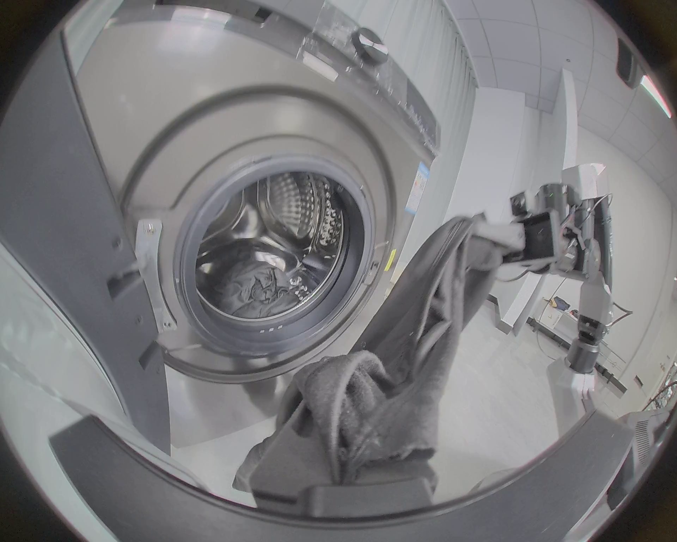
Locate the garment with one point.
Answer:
(396, 366)

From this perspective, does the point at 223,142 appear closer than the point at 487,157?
Yes

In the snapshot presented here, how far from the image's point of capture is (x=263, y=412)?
1.259 ft

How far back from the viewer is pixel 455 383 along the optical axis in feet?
2.364

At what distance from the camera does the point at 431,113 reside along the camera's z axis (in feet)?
1.004

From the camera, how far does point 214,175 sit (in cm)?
15.2

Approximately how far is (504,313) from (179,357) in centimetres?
223.7

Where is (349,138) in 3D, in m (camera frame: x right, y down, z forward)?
(0.016, -0.191, 0.230)

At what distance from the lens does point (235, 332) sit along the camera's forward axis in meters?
0.277

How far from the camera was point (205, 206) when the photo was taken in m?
0.157

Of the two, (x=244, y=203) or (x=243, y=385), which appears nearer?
(x=243, y=385)

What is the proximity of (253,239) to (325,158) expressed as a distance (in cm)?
36.2

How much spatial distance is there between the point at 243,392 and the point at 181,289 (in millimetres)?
258

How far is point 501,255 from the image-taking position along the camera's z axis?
16.6 cm

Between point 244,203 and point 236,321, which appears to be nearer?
point 236,321

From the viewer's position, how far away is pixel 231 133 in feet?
0.463

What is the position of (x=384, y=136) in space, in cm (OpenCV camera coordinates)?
(7.7, -22.2, 25.6)

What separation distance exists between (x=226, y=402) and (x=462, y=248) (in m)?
0.465
